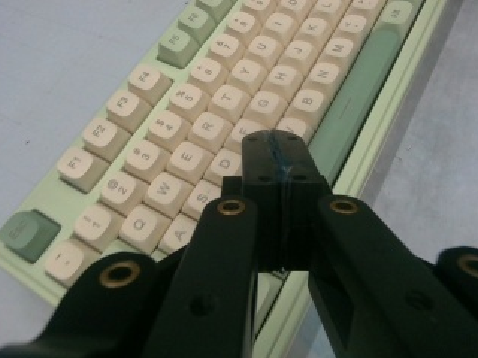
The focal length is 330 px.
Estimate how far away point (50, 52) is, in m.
0.254
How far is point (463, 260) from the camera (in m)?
0.063
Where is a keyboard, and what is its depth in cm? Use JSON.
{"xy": [235, 73], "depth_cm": 17.0}
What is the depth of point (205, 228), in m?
0.071
